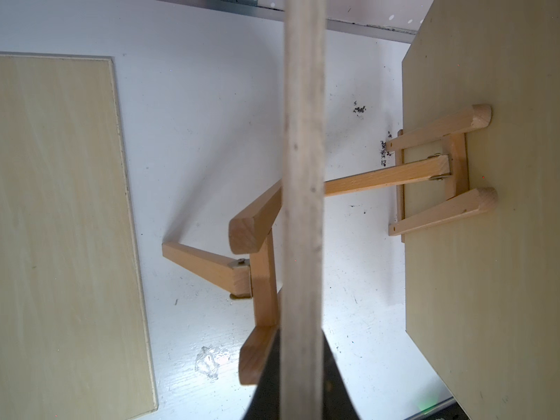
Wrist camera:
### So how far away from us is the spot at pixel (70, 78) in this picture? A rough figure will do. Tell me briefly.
Estimated at 328 millimetres.

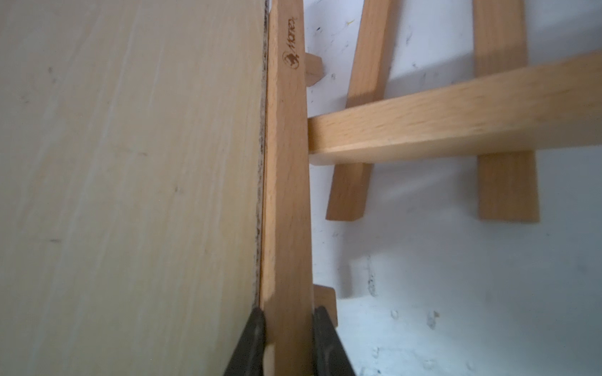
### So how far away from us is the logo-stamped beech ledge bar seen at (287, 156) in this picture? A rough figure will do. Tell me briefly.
Estimated at 108 millimetres.

